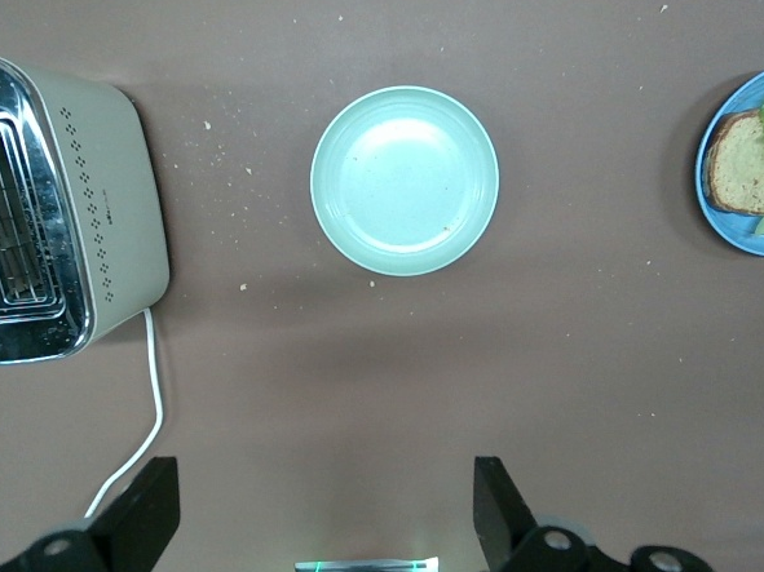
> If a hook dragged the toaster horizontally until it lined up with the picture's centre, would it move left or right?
Right.
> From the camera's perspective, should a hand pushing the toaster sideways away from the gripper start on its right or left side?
Right.
